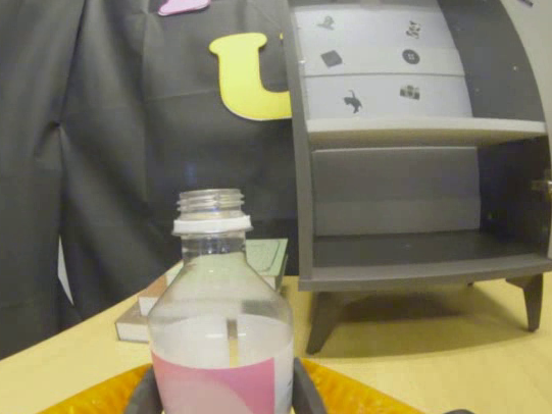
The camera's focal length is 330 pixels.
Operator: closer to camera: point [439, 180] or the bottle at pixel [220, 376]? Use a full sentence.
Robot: In the comparison between point [439, 180] and the bottle at pixel [220, 376], the closer to the camera is the bottle at pixel [220, 376].
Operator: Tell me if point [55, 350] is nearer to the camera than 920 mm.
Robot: Yes
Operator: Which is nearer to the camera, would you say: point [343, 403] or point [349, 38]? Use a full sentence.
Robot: Point [343, 403] and point [349, 38] differ in depth, and the closer of them is point [343, 403].
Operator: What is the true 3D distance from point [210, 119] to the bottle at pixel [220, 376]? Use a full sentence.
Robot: As the crow flies, point [210, 119] to the bottle at pixel [220, 376] is 862 mm.
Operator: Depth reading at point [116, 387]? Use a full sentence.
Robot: From where the picture was taken, point [116, 387] is about 101 mm away.
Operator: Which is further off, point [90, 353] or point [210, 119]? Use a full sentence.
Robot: Given point [90, 353] and point [210, 119], the farther one from the lens is point [210, 119].
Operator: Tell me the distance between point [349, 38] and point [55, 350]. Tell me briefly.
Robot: Straight-line distance, point [349, 38] to point [55, 350]: 941 mm.
